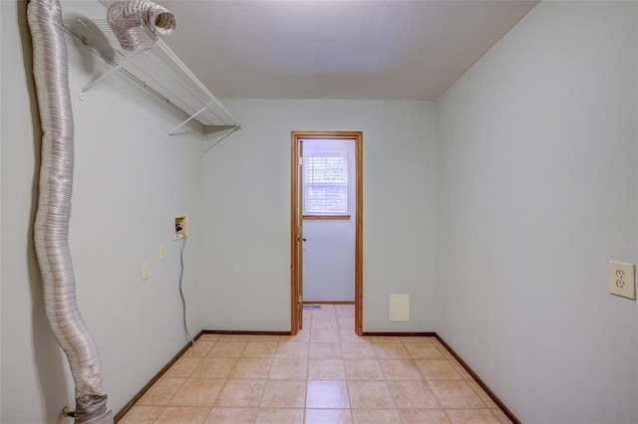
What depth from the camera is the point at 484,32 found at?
162 cm

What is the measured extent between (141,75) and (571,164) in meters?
2.37

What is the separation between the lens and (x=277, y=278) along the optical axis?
270 cm

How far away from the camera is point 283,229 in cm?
270

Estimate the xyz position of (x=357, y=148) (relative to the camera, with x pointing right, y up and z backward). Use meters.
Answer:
(0.39, 0.65, -2.72)

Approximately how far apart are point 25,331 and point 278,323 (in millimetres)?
1926

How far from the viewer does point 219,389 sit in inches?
73.7

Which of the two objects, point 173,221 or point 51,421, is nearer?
point 51,421

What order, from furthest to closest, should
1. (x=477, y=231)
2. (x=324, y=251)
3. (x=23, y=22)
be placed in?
(x=324, y=251) > (x=477, y=231) > (x=23, y=22)

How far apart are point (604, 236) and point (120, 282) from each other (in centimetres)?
243

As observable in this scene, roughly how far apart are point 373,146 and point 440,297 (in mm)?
1641

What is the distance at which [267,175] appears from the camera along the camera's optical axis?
2.70 m

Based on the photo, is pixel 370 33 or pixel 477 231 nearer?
pixel 370 33

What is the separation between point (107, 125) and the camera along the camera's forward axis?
1.48 metres

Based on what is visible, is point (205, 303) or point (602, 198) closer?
point (602, 198)

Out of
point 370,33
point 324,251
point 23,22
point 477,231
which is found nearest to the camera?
point 23,22

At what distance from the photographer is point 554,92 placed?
132 centimetres

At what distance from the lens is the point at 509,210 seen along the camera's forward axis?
163 cm

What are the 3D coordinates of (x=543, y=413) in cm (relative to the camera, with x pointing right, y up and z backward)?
(117, -106, -139)

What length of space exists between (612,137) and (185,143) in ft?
8.89

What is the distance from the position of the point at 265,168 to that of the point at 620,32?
2.40m

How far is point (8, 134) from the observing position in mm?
996

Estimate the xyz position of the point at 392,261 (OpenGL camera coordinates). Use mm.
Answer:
(744, -501, -2705)
